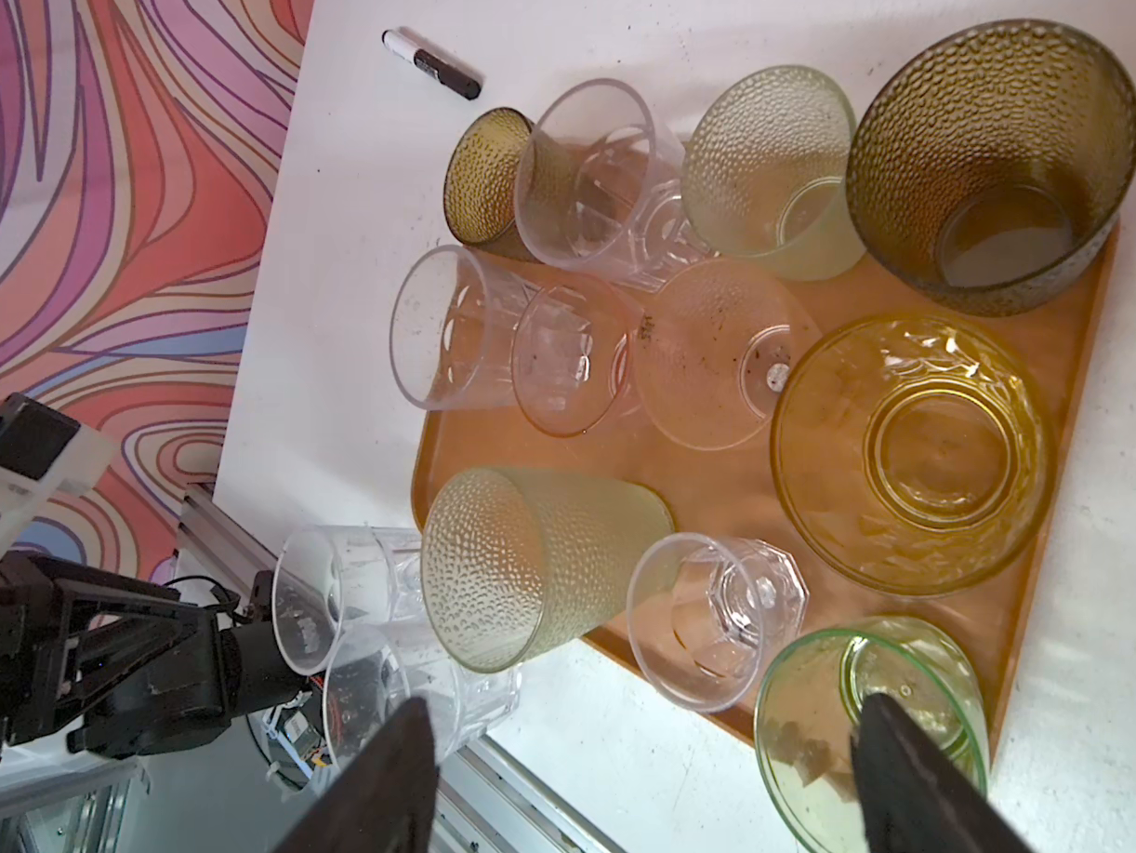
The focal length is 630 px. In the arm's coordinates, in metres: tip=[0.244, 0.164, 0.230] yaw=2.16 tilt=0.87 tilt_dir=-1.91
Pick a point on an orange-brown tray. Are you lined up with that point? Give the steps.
Orange-brown tray: pixel (717, 489)
Where the gripper would land if lowered straight down: (916, 581)
Error right in the image ≈ -0.095 m
Error up in the image ≈ 0.038 m
Image right, in the arm's axes = (cos(yaw), sin(yaw)) = (cos(2.16), sin(2.16)) = (-0.556, 0.831)
Image up, in the arm's axes = (-sin(yaw), cos(yaw)) = (-0.831, -0.556)
Move = error right · image right + error up · image up = -0.095 · (-0.556, 0.831) + 0.038 · (-0.831, -0.556) = (0.021, -0.100) m
Goal = tip + move = (0.244, 0.164) + (0.021, -0.100) = (0.265, 0.064) m
Distance to move = √(0.021² + (-0.100)²) = 0.102 m
Lined up (within 0.02 m)? 0.102 ≥ 0.02, so no
